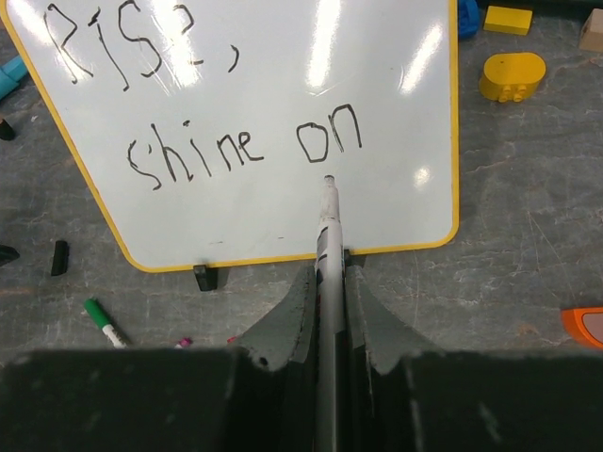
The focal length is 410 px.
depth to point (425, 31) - 0.294 m
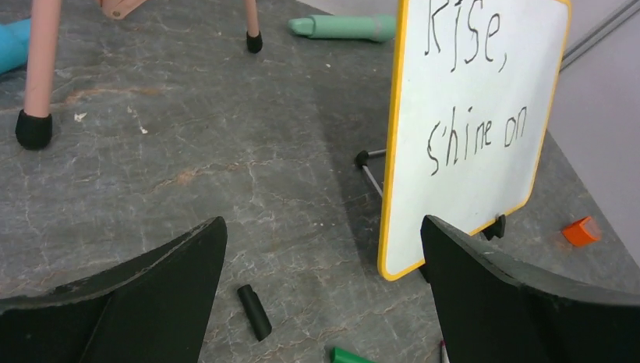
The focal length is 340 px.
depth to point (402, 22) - 0.238 m
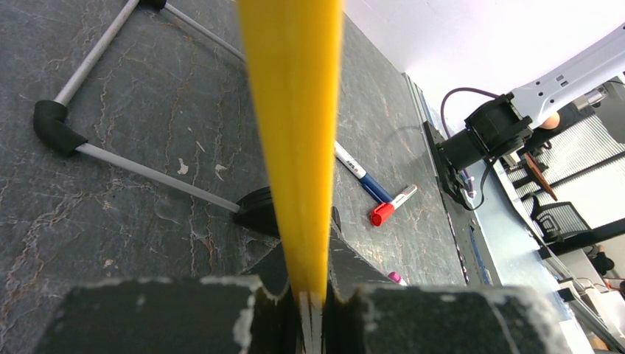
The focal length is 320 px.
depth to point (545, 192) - 3.507 m
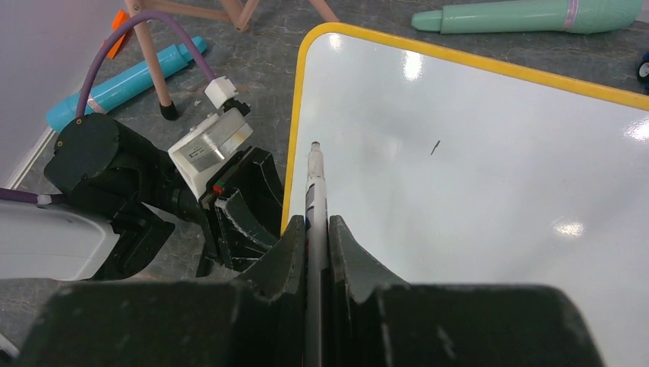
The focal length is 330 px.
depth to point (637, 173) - 0.193 m
